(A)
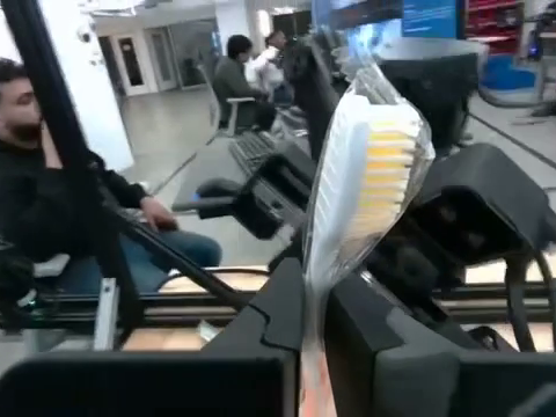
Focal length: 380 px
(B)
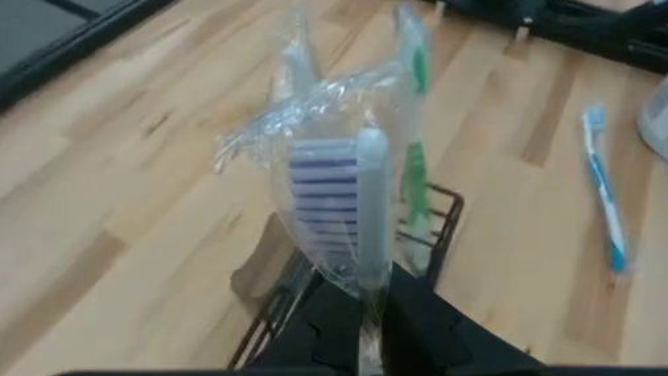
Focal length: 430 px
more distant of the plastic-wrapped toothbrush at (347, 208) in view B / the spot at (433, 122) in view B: the spot at (433, 122) in view B
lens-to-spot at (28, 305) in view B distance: 30.3 cm
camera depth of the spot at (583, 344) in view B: 29.7 cm
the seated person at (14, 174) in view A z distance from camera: 101.0 cm
